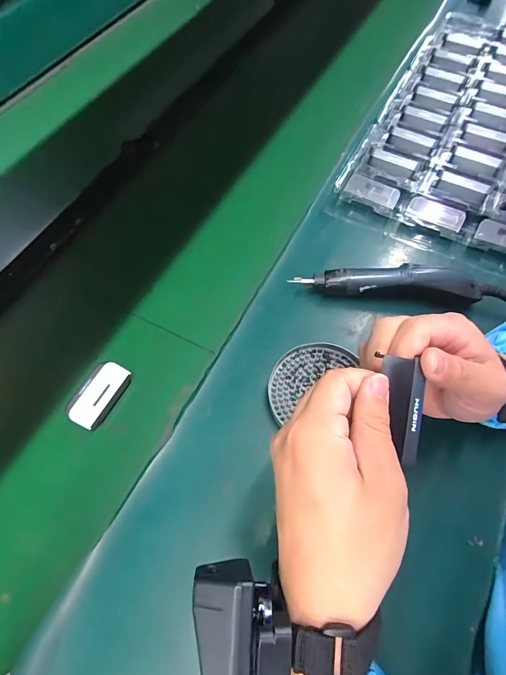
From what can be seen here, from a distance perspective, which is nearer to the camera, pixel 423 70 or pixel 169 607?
pixel 169 607

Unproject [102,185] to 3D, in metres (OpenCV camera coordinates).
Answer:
(-0.240, -0.241, 0.572)

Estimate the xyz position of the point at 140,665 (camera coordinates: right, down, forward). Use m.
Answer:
(-0.097, 0.283, 0.279)

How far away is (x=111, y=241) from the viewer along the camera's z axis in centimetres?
57.6

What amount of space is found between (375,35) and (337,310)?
1004mm

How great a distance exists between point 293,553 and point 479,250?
1.530ft

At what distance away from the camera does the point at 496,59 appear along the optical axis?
1.961ft

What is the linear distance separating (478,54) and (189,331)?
70.3 centimetres

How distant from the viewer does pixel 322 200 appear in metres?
0.522

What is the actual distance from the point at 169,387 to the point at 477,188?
473 mm

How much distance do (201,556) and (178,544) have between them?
0.081 feet

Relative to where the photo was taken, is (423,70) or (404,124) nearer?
(404,124)

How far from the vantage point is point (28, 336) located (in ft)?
1.566

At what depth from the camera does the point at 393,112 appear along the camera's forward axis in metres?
0.584

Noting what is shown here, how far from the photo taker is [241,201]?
55.2cm

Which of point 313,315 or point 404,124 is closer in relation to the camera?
point 313,315

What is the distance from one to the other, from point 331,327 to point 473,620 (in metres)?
0.317

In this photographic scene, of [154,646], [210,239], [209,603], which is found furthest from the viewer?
[210,239]

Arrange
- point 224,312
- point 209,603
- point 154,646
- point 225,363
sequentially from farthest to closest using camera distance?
point 224,312
point 225,363
point 154,646
point 209,603

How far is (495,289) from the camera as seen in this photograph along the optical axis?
1.359 feet

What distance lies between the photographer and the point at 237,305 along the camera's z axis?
46.5cm

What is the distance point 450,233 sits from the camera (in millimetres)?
471

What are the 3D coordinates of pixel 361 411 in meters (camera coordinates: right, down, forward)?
(0.061, 0.043, 0.191)
